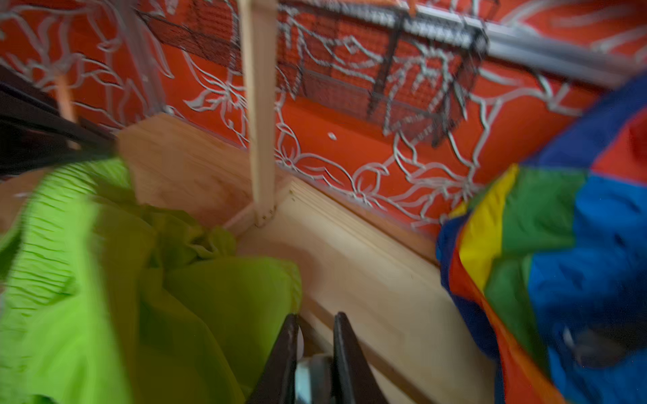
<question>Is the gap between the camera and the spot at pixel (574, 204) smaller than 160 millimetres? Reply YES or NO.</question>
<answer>NO</answer>
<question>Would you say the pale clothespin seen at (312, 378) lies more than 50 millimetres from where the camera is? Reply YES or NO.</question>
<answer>YES</answer>
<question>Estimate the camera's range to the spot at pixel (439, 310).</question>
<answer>Roughly 439 millimetres</answer>
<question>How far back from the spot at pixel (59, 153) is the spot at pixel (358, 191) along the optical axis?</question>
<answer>Roughly 457 millimetres</answer>
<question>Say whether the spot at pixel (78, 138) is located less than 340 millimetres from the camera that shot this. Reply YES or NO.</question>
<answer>YES</answer>
